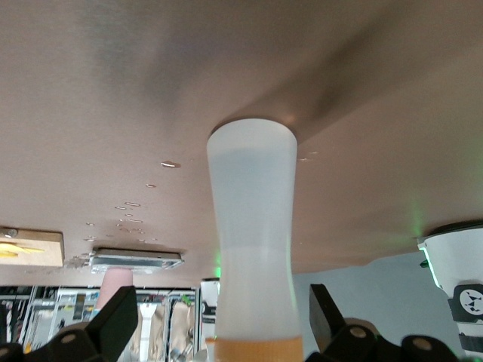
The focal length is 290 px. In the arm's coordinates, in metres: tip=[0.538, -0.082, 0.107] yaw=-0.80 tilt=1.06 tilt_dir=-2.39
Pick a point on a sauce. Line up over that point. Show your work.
Sauce: at (252, 249)
Where the gripper would land: (229, 117)
Error right in the image ≈ 0.016 m
Error up in the image ≈ -0.013 m
Image right, in the arm's axes = (cos(yaw), sin(yaw)) = (cos(-0.80), sin(-0.80)) = (0.697, -0.717)
Image up, in the arm's axes = (-sin(yaw), cos(yaw)) = (0.717, 0.697)
Move = error right × image right + error up × image up = 0.016 × (0.697, -0.717) + (-0.013) × (0.717, 0.697) = (0.002, -0.021) m
Goal = tip + move = (0.538, -0.082) + (0.002, -0.021) = (0.540, -0.103) m
Distance to move = √(0.002² + (-0.021)²) = 0.021 m
Lined up before the move (within 0.02 m)? 0.021 ≥ 0.02, so no
